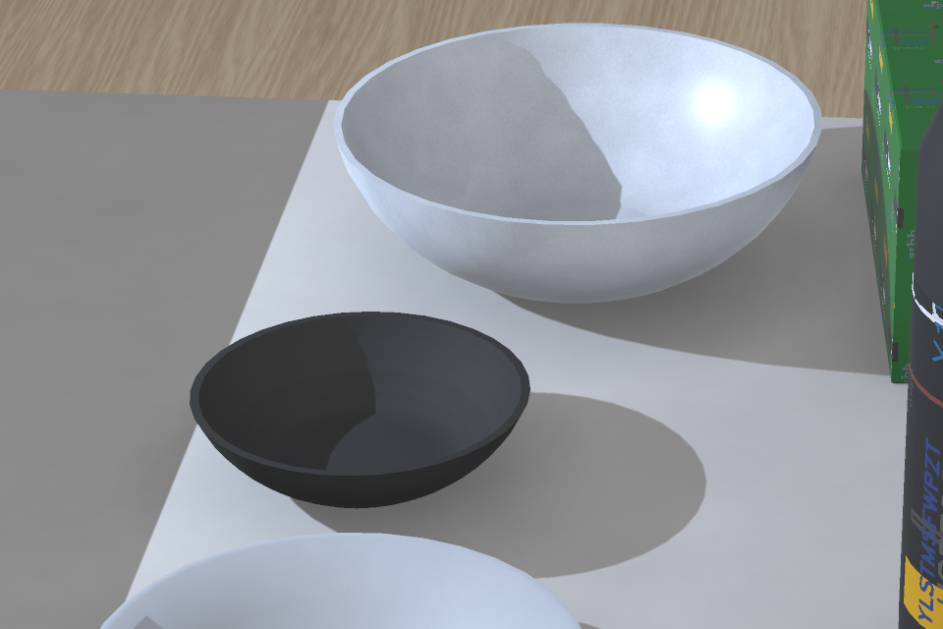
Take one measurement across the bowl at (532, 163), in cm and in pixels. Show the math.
Physical span ≈ 16.6 cm
Opposite edges: (345, 163), (808, 163)
Apparent span = 808 - 345 = 463 px
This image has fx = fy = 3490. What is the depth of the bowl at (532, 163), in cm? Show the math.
Depth = focal length * physical span / apparent span = 3490 * 16.6 / 463 = 125.1 cm
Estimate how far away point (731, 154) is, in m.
1.34
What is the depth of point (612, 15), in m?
3.32
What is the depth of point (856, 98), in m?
3.14
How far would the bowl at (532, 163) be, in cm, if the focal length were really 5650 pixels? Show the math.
Depth = focal length * physical span / apparent span = 5650 * 16.6 / 463 = 202.6 cm
